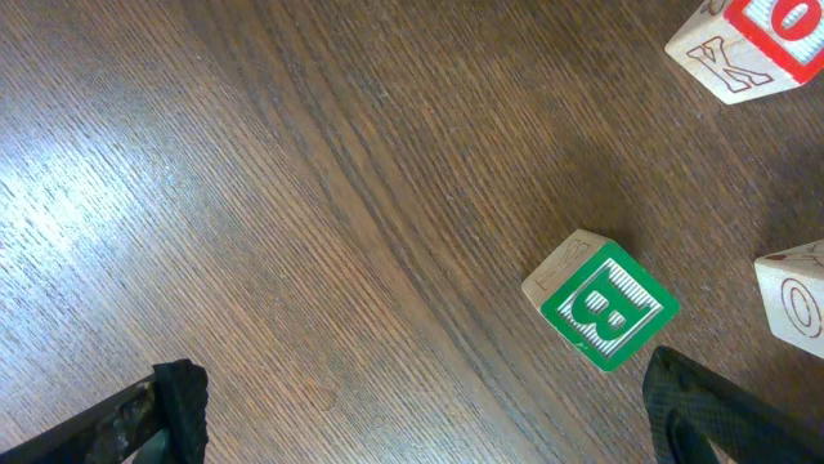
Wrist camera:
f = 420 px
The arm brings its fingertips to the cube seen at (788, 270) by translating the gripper 4.7 inches right, 0.2 inches up and 1.6 inches forward.
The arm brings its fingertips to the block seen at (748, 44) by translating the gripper 3.6 inches right, 2.7 inches up and 2.0 inches forward.
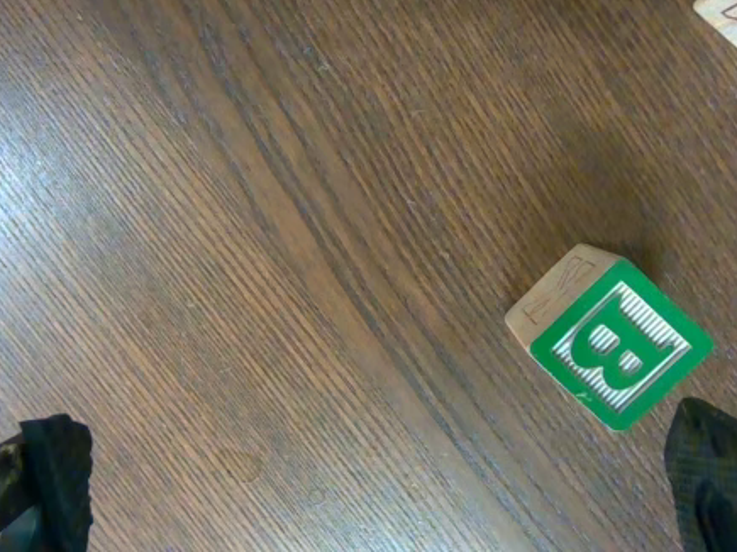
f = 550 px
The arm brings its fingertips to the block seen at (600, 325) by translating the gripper 2.1 inches right, 0.1 inches up and 1.2 inches forward.
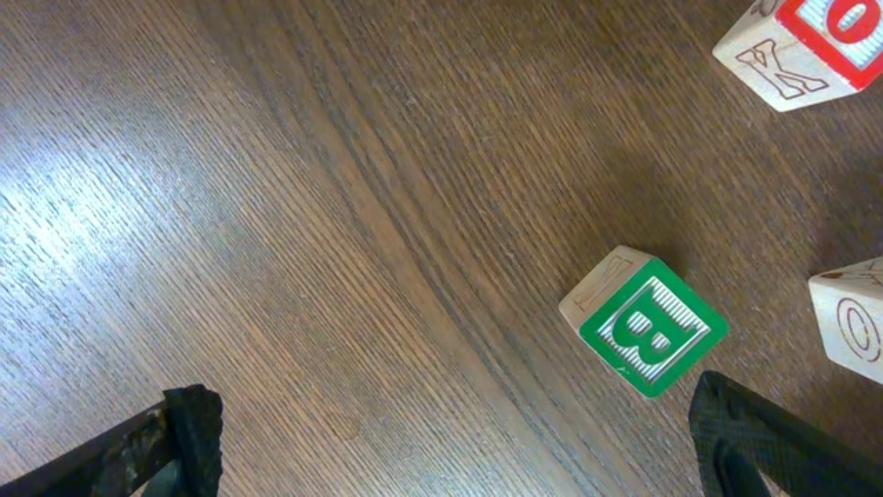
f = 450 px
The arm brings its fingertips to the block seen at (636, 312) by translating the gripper 2.2 inches right, 0.1 inches up and 1.3 inches forward.
